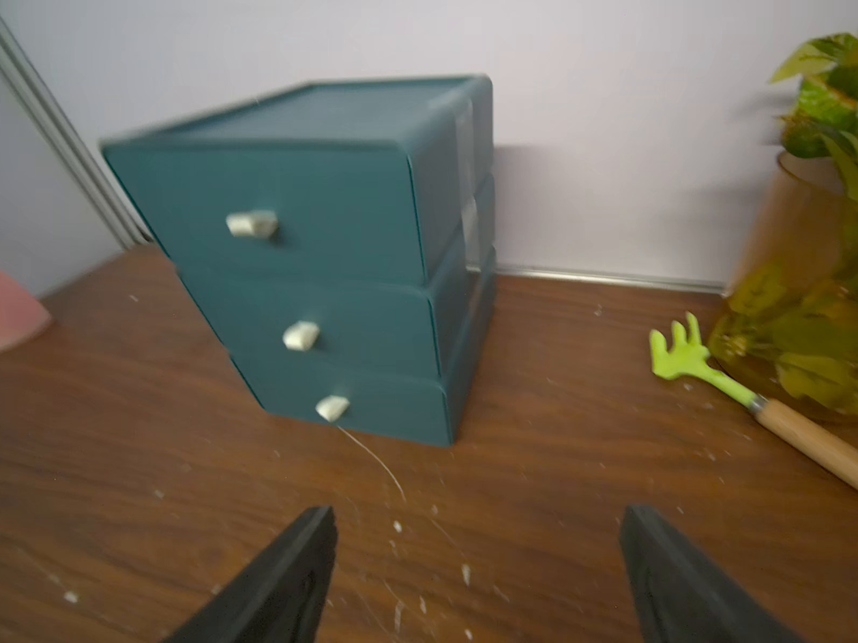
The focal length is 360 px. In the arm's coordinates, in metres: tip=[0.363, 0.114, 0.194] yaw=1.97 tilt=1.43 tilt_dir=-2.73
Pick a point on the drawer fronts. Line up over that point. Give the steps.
Drawer fronts: pixel (322, 250)
Spot straight below the gripper: below the picture
Offset right in the picture ≈ -0.085 m
Offset up in the picture ≈ 0.149 m
Picture right, in the arm's axes = (cos(yaw), sin(yaw)) = (cos(1.97), sin(1.97)) = (-0.389, 0.921)
Picture up, in the arm's axes = (-sin(yaw), cos(yaw)) = (-0.921, -0.389)
Move = offset right × picture right + offset up × picture up = -0.085 × (-0.389, 0.921) + 0.149 × (-0.921, -0.389) = (-0.104, -0.136) m
Goal = tip + move = (0.363, 0.114) + (-0.104, -0.136) = (0.259, -0.022) m
Length of the move = √((-0.104)² + (-0.136)²) = 0.171 m
Lined up before moving (within 0.02 m)? 0.171 ≥ 0.02, so no
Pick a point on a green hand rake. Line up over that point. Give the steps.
Green hand rake: pixel (712, 379)
Spot straight below the gripper: below the picture
Offset right in the picture ≈ 0.218 m
Offset up in the picture ≈ 0.205 m
Picture right, in the arm's axes = (cos(yaw), sin(yaw)) = (cos(1.97), sin(1.97)) = (-0.389, 0.921)
Picture up, in the arm's axes = (-sin(yaw), cos(yaw)) = (-0.921, -0.389)
Move = offset right × picture right + offset up × picture up = 0.218 × (-0.389, 0.921) + 0.205 × (-0.921, -0.389) = (-0.274, 0.121) m
Goal = tip + move = (0.363, 0.114) + (-0.274, 0.121) = (0.089, 0.235) m
Length of the move = √((-0.274)² + 0.121²) = 0.300 m
Lined up before moving (within 0.02 m)? 0.300 ≥ 0.02, so no
